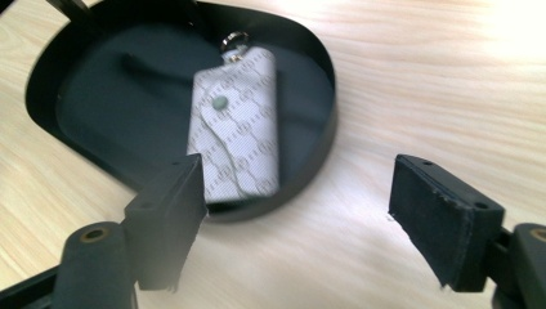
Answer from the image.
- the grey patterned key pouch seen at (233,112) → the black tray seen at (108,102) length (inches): 6.0
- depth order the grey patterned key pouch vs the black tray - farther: black tray
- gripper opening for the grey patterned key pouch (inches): 2.3
